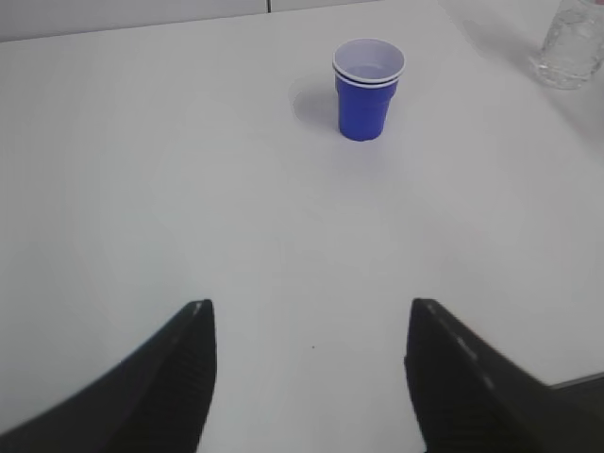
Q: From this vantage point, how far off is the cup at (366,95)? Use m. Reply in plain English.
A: Close to 0.44 m.
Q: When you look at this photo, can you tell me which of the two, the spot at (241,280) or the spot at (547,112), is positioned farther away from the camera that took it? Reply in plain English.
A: Probably the spot at (547,112).
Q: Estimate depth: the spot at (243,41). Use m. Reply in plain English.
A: Looks like 0.62 m.
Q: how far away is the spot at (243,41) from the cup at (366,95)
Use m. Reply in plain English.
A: My estimate is 0.25 m.
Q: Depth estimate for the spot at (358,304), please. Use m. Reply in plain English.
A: Depth: 0.38 m.
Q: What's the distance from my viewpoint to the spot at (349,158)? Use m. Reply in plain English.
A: It's roughly 0.49 m from the lens.
